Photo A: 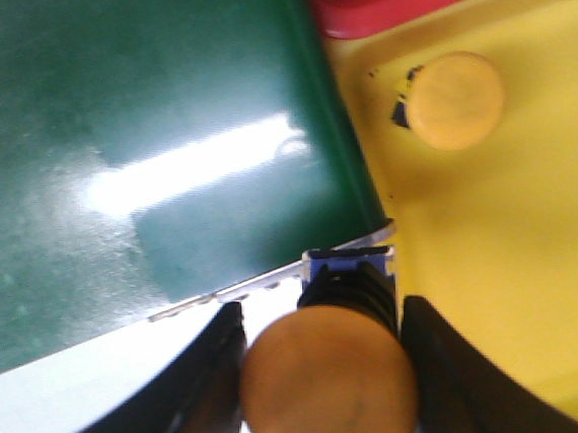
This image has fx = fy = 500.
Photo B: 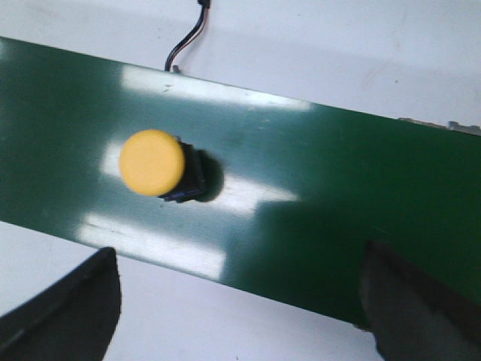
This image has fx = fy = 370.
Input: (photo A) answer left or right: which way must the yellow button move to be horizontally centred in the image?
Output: left
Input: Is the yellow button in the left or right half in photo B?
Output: left
